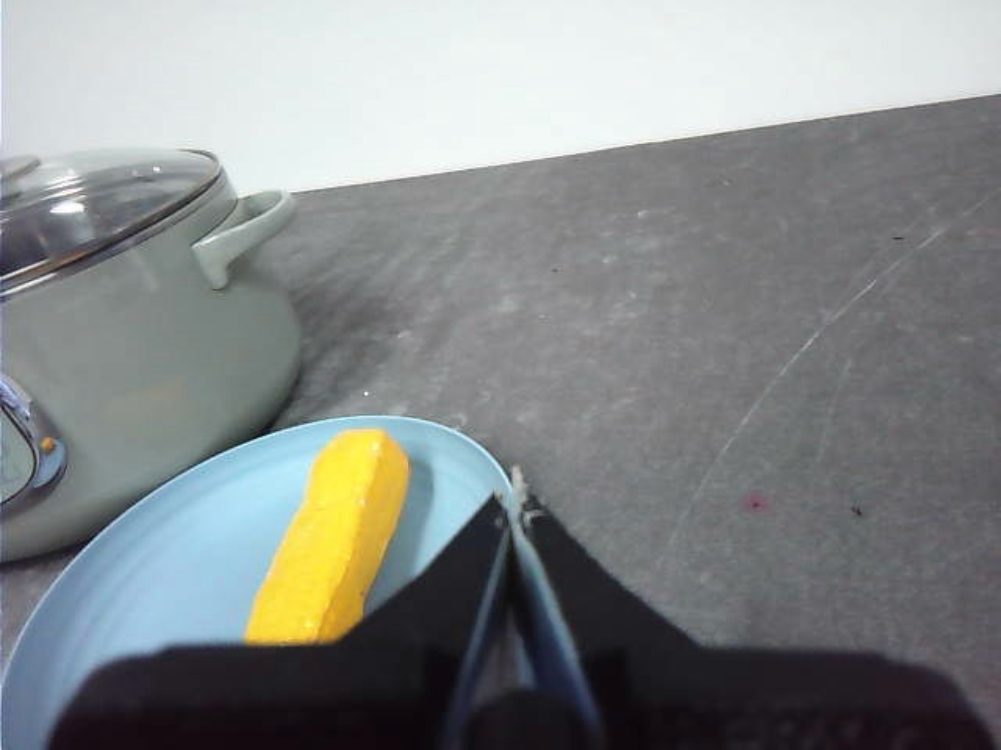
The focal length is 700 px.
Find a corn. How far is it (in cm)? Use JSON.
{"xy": [332, 539], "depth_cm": 26.6}
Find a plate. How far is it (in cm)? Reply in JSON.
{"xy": [174, 547], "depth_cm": 32.6}
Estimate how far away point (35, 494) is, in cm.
30.5
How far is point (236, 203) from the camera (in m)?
0.38
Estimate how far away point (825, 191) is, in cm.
53.3
